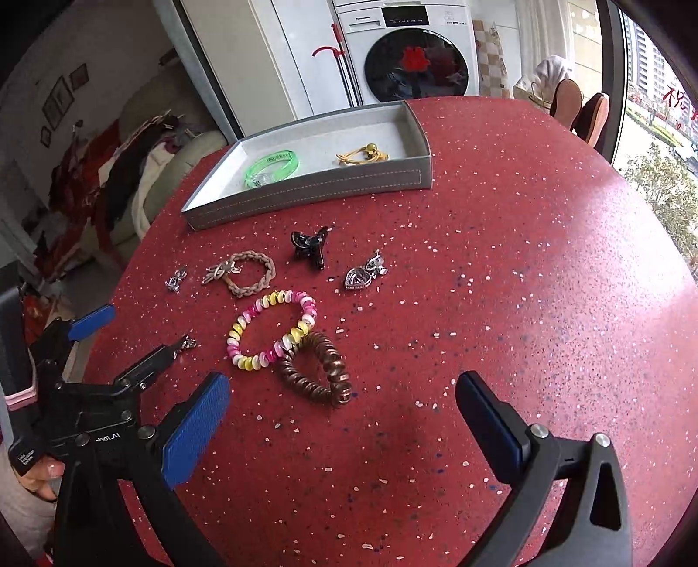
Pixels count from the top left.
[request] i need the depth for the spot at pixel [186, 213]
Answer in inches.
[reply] Approximately 10.9in.
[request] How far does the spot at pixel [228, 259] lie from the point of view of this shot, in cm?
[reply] Approximately 25.2cm.
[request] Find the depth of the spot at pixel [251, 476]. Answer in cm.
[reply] Approximately 13.2cm.
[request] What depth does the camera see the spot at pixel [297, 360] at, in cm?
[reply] Approximately 17.0cm.
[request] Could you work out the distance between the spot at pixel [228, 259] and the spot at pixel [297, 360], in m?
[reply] Approximately 0.142m.
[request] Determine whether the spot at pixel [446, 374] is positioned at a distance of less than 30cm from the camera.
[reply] Yes.
